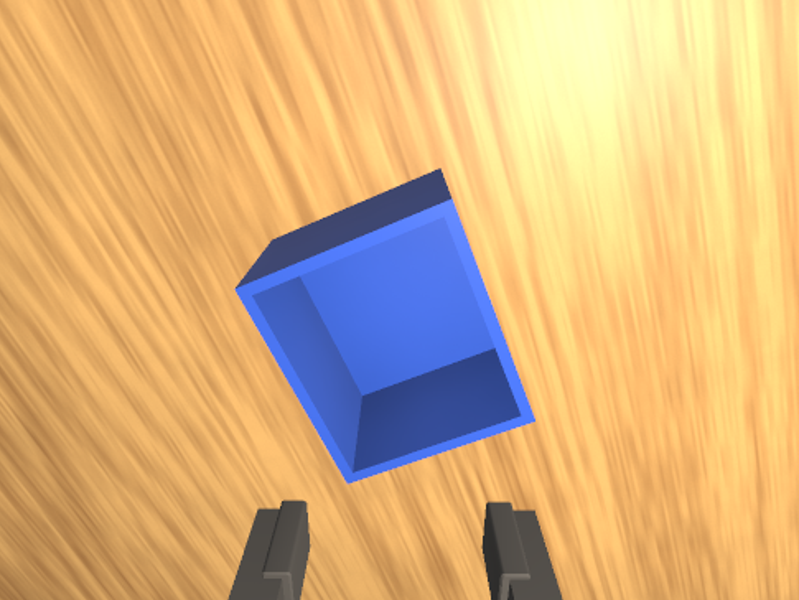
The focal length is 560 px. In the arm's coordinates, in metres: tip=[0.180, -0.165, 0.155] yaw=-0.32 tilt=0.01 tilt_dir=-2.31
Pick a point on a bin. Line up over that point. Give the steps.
Bin: at (387, 330)
Going straight down, the gripper lands at: (399, 314)
Gap right in the image ≈ -0.006 m
Gap up in the image ≈ -0.009 m
Image right, in the arm's axes = (cos(yaw), sin(yaw)) = (cos(-0.32), sin(-0.32)) = (0.949, -0.315)
Image up, in the arm's axes = (-sin(yaw), cos(yaw)) = (0.315, 0.949)
Move = gap right × image right + gap up × image up = -0.006 × (0.949, -0.315) + (-0.009) × (0.315, 0.949) = (-0.009, -0.007) m
Goal = tip + move = (0.180, -0.165) + (-0.009, -0.007) = (0.171, -0.172) m
Length of the move = √((-0.009)² + (-0.007)²) = 0.011 m
Lined up already (within 0.02 m)? 0.011 < 0.02, so yes
